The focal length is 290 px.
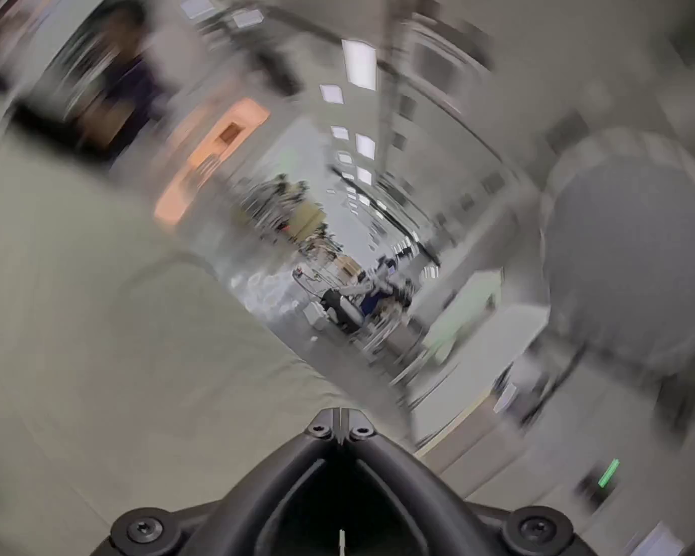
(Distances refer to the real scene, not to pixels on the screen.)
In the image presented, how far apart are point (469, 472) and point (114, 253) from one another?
109.2 centimetres

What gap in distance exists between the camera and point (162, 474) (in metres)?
0.26

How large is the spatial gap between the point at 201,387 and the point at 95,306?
0.24 metres

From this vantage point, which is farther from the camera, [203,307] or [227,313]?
[227,313]

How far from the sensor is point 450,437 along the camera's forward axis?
36.15 inches

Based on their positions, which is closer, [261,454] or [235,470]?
[235,470]

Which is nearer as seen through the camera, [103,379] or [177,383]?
[103,379]

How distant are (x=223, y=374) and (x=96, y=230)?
16.33 inches

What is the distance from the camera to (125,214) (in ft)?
1.89

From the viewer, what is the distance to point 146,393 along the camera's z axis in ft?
1.09

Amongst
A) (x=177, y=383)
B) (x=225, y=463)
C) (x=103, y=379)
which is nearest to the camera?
(x=103, y=379)

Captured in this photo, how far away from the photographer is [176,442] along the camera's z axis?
0.32 meters

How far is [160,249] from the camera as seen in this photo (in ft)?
2.12

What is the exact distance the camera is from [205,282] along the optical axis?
0.77 meters

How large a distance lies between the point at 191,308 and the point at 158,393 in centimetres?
28.6

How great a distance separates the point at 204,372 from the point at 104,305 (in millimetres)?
233

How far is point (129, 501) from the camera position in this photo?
0.19m

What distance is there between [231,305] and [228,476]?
0.55m

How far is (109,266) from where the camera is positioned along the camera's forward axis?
41.9 cm

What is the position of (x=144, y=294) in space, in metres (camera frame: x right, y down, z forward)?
(-0.404, 0.029, 0.477)

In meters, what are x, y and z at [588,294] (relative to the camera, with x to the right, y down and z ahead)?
(0.941, 0.053, 0.860)

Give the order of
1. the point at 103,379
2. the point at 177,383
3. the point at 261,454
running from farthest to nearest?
the point at 261,454, the point at 177,383, the point at 103,379

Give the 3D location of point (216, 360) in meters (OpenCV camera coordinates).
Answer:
(-0.286, 0.177, 0.565)
